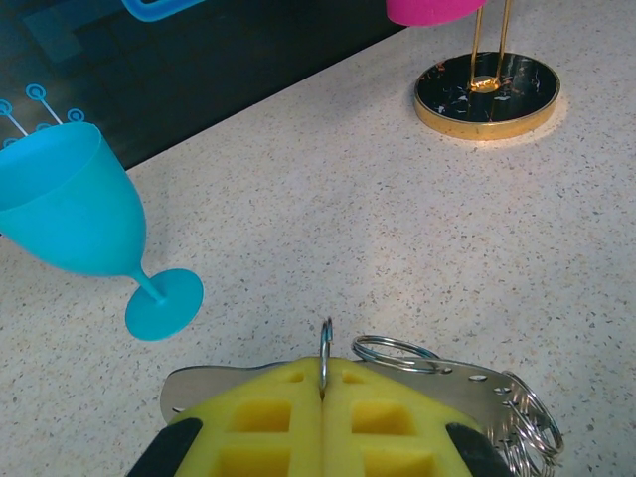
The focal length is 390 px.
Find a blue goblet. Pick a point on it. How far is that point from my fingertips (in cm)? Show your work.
Where the fingertips would meet: at (323, 380), depth ≈ 9.3 cm
Blue goblet: at (72, 209), depth ≈ 21.8 cm
Ahead = object depth - fingertip depth = 21.8 - 9.3 = 12.5 cm
Right of the fingertips ≈ -14.1 cm
Down from the fingertips ≈ -5.1 cm
Straight-line distance = √(ahead² + right² + down²) = √(12.5² + (-14.1)² + (-5.1)²) = 19.5 cm
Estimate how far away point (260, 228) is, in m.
0.393
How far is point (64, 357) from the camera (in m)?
0.339
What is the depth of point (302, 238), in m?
0.373
